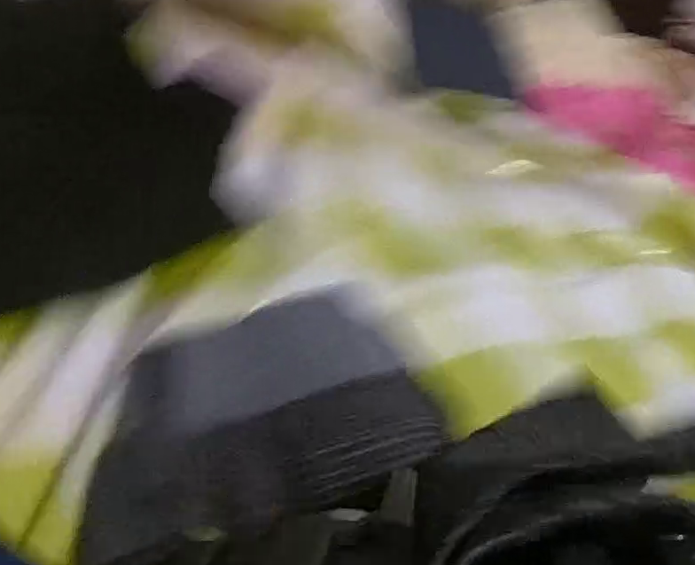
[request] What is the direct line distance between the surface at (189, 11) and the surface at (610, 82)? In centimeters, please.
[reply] 53.2 cm
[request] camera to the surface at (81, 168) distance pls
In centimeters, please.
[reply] 24.7 cm
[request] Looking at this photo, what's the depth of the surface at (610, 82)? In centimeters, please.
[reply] 74.4 cm
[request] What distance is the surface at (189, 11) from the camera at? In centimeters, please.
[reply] 45.1 cm
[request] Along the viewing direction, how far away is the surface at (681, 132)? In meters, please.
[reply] 0.861 m
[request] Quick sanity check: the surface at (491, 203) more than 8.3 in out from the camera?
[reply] yes
